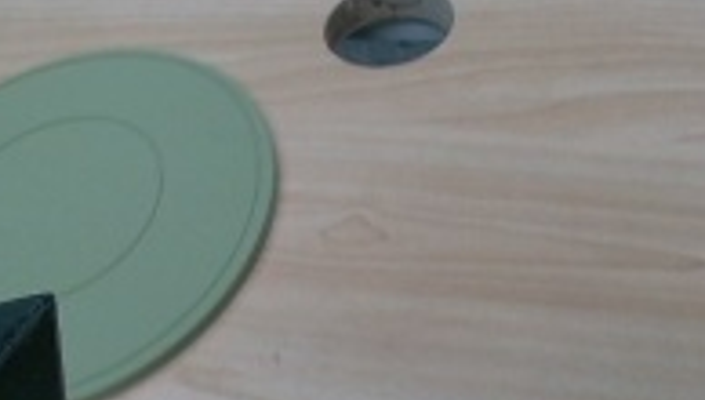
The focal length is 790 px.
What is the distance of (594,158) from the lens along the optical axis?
9.99 inches

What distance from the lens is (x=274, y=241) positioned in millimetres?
253

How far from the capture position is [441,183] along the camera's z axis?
0.26 meters

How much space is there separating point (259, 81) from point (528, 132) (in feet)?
0.34

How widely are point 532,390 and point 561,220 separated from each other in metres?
0.06

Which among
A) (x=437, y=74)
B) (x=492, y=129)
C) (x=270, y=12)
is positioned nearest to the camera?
(x=492, y=129)

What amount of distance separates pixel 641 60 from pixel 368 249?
11.7cm

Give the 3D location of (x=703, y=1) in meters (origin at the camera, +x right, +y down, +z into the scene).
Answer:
(0.123, -0.069, 0.290)

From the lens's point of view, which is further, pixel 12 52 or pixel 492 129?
pixel 12 52

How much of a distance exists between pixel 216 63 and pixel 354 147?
0.247 ft

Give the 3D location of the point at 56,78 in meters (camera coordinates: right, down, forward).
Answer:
(-0.120, -0.049, 0.323)

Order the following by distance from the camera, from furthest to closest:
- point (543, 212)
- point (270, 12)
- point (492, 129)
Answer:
1. point (270, 12)
2. point (492, 129)
3. point (543, 212)

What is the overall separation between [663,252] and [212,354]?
0.13 meters

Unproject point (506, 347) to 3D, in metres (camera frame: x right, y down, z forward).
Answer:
(0.043, 0.041, 0.217)

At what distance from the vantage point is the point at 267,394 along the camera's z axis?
0.22 m

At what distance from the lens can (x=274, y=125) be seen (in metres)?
0.29

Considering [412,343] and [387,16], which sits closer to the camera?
[412,343]

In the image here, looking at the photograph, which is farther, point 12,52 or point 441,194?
point 12,52

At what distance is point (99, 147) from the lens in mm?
293

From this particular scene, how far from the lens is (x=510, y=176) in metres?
0.26

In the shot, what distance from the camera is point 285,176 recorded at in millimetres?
271

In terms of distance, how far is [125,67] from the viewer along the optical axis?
32.0 centimetres

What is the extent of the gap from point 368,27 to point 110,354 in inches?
6.71
